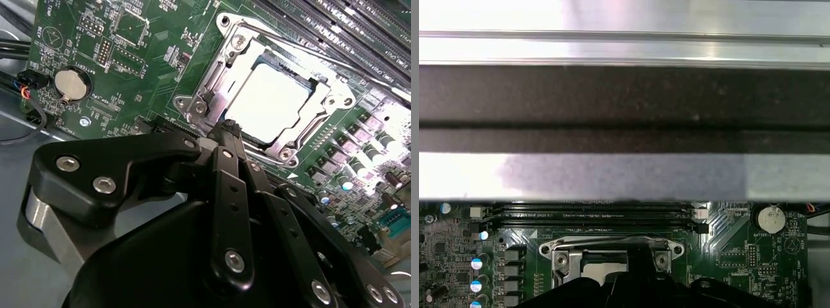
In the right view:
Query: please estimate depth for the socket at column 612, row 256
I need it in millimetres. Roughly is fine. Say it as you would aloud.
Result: one hundred seventy-five millimetres
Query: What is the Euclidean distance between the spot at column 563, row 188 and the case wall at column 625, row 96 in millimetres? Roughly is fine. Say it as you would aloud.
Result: fifteen millimetres
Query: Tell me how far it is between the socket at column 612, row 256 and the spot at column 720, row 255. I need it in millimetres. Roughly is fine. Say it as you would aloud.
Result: seventy-nine millimetres
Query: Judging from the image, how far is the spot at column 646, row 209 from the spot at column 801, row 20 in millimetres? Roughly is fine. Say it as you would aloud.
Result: two hundred five millimetres
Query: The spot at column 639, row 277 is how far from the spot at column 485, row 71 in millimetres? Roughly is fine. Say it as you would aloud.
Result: ninety-nine millimetres
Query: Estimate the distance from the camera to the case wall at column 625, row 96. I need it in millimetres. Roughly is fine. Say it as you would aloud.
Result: thirty-four millimetres
